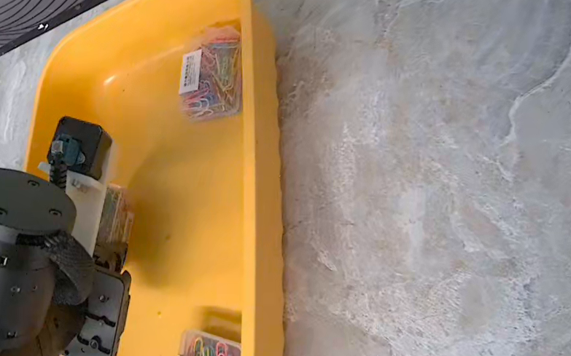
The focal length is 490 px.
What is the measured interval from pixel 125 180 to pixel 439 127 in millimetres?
256

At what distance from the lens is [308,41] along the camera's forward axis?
0.398 meters

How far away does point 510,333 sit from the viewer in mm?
301

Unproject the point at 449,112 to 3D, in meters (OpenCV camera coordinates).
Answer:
(0.092, -0.039, 0.340)

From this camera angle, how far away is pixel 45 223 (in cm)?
20.4

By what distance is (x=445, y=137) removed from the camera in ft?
1.109

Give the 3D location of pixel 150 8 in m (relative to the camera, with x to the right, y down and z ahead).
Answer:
(-0.115, -0.138, 0.406)

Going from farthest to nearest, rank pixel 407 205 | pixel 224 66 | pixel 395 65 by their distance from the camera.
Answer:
pixel 224 66 → pixel 395 65 → pixel 407 205

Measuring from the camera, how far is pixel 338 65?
381 mm

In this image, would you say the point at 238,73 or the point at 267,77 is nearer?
the point at 267,77

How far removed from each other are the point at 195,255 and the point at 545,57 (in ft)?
0.815

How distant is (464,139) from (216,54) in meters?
0.190

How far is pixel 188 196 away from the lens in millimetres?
405

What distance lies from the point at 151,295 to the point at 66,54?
242mm

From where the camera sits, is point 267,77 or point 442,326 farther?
point 267,77

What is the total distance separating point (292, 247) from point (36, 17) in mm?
504

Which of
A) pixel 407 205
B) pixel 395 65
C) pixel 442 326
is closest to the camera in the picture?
pixel 442 326

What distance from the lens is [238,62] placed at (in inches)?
16.04

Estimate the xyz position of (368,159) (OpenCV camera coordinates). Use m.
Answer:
(0.049, -0.013, 0.354)

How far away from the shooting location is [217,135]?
408mm

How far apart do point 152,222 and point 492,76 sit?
259mm

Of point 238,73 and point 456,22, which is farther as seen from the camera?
point 238,73

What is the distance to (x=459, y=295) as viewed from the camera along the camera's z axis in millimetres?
314
